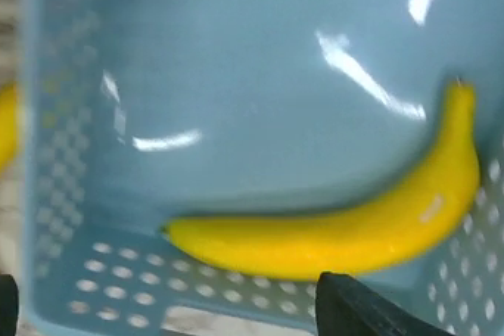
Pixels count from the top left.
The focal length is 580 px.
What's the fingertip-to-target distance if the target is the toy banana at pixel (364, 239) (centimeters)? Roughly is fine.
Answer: Roughly 16 cm.
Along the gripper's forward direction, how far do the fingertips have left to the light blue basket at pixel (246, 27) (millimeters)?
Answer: Roughly 154 mm.
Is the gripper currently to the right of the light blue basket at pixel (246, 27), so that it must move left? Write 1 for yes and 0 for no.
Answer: 0
